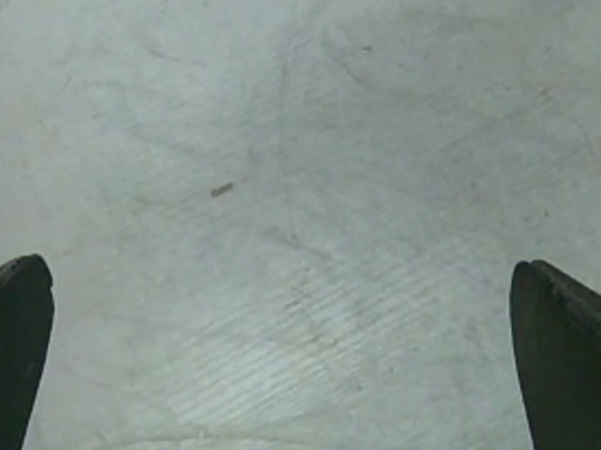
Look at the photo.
(1) Check: the scuffed counter at (274,191) nearer than 90 centimeters to camera? Return JSON.
Solution: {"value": true}
(2) Estimate the distance between the camera and the spot at (523,206). I need it in cm. Return JSON.
Solution: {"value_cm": 36.0}
(3) Calculate the distance from the spot at (422,239) to the scuffed counter at (274,191). I need it in cm. Return JSON.
Solution: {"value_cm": 6.7}
(4) I want to know how far the spot at (383,171) is from the spot at (293,147). I need it in cm. Return JSON.
Solution: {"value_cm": 4.1}
(5) Guess how far the spot at (293,147) is from the lens. I need it in cm. Return JSON.
Solution: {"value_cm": 37.8}
(6) how far between the spot at (523,206) and the spot at (510,385)
I need it in cm. Return JSON.
Solution: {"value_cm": 7.4}
(7) Estimate depth: the spot at (582,217). I need it in cm. Return JSON.
Solution: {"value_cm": 35.6}
(8) what is distance of the spot at (342,9) to the camera
I need it in cm. Return JSON.
Solution: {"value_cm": 38.9}
